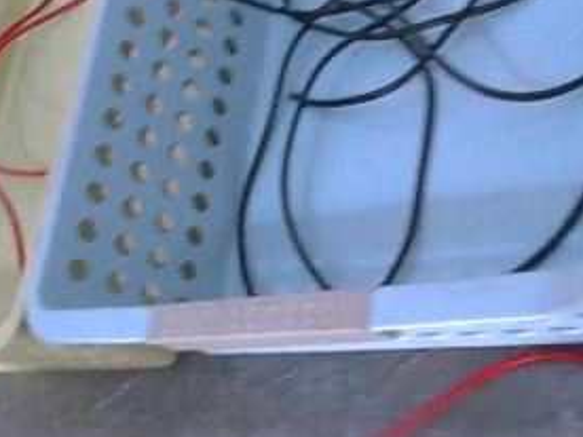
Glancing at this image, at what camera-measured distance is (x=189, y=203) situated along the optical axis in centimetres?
34.7

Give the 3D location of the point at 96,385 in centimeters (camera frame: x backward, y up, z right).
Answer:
(-38.9, -7.6, -8.7)

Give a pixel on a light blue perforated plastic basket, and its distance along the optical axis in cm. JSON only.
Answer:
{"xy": [161, 104], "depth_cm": 34.5}

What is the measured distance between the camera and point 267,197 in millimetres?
357

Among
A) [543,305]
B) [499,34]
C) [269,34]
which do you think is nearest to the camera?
[543,305]

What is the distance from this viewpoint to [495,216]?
0.281m

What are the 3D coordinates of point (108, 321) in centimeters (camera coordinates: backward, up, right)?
(-26.2, -3.2, -5.5)

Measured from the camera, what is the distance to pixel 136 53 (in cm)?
33.9

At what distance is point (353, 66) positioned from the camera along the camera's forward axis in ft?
1.153

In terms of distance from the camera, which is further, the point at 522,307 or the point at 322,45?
the point at 322,45

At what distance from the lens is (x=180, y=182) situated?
1.132 feet

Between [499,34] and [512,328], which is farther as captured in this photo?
[499,34]

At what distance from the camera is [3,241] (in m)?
0.476

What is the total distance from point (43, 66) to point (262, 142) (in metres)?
0.206

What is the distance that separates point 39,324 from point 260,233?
10.1 centimetres

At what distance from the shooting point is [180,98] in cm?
35.2

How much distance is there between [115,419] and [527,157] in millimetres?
213

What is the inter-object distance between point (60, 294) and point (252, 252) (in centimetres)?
8.3
